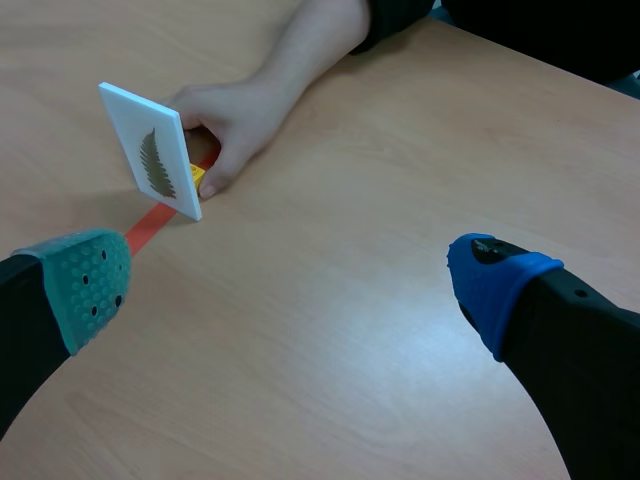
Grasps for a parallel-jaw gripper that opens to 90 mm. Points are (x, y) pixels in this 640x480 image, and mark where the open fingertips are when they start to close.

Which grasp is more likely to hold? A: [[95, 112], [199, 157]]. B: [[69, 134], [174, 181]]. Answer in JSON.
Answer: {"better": "A", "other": "misses"}

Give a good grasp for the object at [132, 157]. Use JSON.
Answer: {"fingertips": [[101, 110], [198, 156]]}

